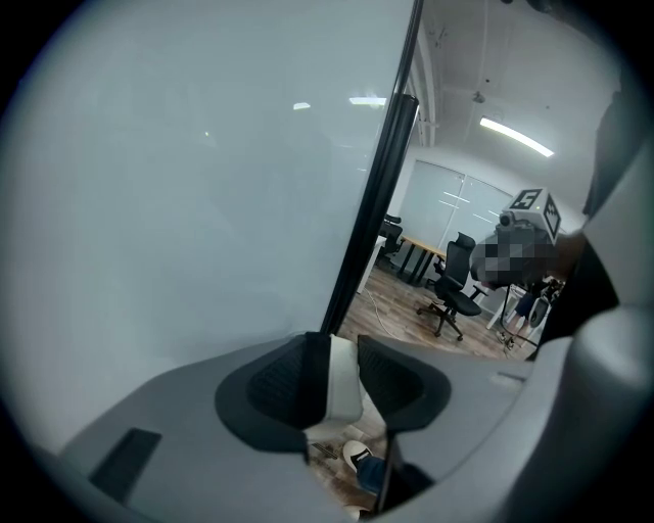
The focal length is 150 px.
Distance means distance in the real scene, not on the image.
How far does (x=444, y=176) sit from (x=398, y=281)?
8.107ft

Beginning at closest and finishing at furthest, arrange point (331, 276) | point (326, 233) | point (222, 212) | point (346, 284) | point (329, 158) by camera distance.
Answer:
point (222, 212)
point (329, 158)
point (326, 233)
point (331, 276)
point (346, 284)

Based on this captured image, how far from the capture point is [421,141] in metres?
2.475

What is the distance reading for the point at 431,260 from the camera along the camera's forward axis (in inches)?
111.64

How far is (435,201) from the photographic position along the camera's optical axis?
9.160 feet

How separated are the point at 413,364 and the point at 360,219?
11.4 centimetres

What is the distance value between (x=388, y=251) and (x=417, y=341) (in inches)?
78.91

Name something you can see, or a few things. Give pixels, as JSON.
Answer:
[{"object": "eraser", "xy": [344, 381]}]

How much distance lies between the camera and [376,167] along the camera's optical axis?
116 mm

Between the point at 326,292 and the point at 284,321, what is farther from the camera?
the point at 326,292

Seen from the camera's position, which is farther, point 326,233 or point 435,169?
point 435,169

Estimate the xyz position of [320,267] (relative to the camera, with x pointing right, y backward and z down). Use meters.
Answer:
(-0.006, -0.111, 0.005)

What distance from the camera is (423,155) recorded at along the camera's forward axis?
267.5cm

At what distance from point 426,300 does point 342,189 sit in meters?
2.730

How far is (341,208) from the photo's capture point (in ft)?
0.331

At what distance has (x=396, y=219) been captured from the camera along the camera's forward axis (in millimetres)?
2624

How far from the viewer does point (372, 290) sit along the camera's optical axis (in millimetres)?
2128

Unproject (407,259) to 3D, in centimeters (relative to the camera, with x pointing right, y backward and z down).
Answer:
(160.5, -295.2, -1.4)
